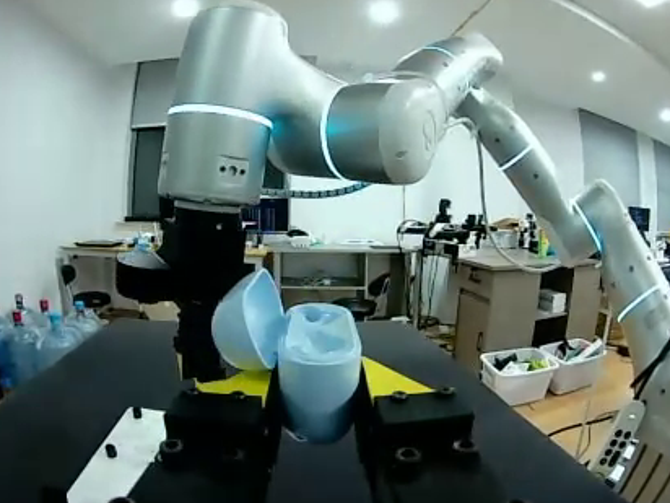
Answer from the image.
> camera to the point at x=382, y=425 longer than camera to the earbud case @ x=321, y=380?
Nope.
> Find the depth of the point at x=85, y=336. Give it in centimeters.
138.6 cm.
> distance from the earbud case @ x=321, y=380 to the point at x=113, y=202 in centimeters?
341.8 cm.
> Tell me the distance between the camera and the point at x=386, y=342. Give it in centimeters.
63.9 cm.
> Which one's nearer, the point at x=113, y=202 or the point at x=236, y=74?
The point at x=236, y=74.
